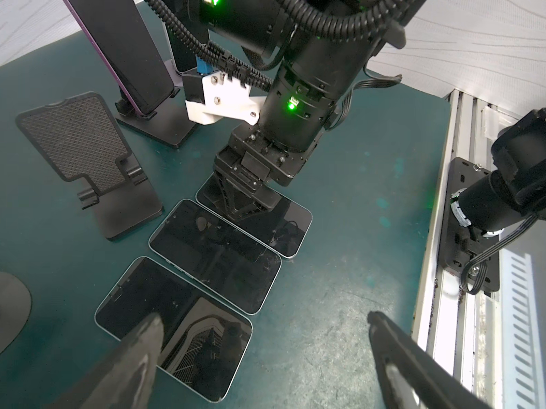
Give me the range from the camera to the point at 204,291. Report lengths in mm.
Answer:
250
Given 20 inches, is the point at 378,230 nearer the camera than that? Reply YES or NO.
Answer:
YES
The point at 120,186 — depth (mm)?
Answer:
262
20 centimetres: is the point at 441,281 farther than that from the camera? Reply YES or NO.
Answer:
YES
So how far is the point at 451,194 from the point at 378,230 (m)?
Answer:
0.134
